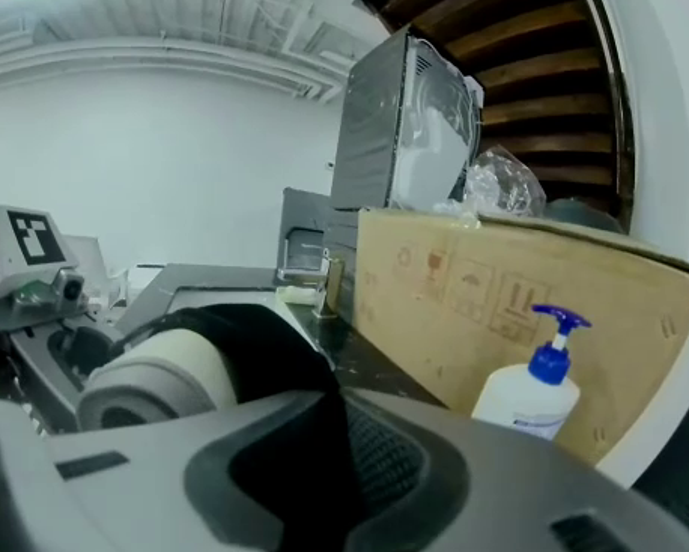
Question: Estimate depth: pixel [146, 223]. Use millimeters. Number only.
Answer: 1761

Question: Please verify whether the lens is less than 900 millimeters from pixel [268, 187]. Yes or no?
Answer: No

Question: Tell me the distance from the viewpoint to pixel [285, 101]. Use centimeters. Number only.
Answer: 215

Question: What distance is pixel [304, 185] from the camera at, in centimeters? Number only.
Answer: 253

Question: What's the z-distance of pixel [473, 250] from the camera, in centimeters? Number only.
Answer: 25

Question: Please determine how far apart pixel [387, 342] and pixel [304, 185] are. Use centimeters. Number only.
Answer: 247

